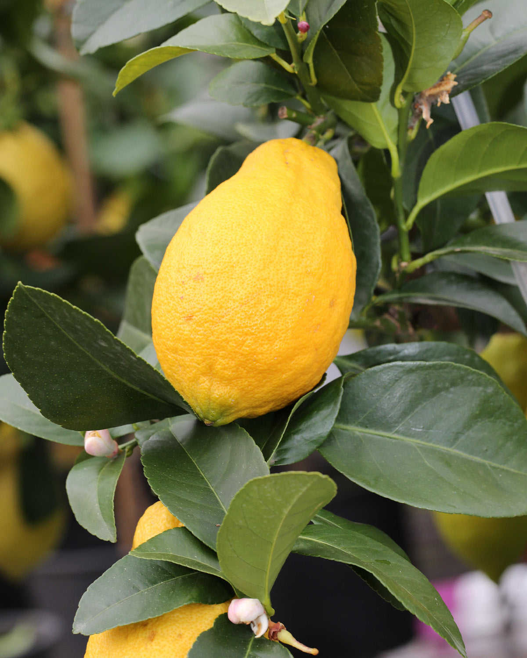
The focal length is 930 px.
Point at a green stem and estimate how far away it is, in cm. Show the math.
Location: (398, 182)
Edges: (401, 260), (406, 98)
Size in the image = sqrt((406 - 401)^2 + (260 - 98)^2) = 162 px
Physical size ≈ 6.6 cm
Depth = focal length * physical size / size in the image = 930 * 6.6 / 162 = 37.9 cm
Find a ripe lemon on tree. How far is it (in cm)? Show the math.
Location: (257, 286)
Edges: (209, 422), (304, 142)
Size in the image = sqrt((304 - 209)^2 + (422 - 142)^2) = 296 px
Physical size ≈ 10.4 cm
Depth = focal length * physical size / size in the image = 930 * 10.4 / 296 = 32.7 cm
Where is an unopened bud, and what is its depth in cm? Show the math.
Location: (249, 614)
Edges: (230, 602), (267, 626)
Size in the image = sqrt((267 - 230)^2 + (626 - 602)^2) = 44 px
Physical size ≈ 1.5 cm
Depth = focal length * physical size / size in the image = 930 * 1.5 / 44 = 31.7 cm
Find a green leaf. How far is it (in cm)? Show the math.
Location: (415, 355)
Edges: (336, 356), (494, 370)
Size in the image = sqrt((494 - 336)^2 + (370 - 356)^2) = 159 px
Physical size ≈ 6.5 cm
Depth = focal length * physical size / size in the image = 930 * 6.5 / 159 = 38.0 cm
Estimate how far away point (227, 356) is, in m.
0.316
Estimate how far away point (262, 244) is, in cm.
31.9
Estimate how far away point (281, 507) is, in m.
0.281
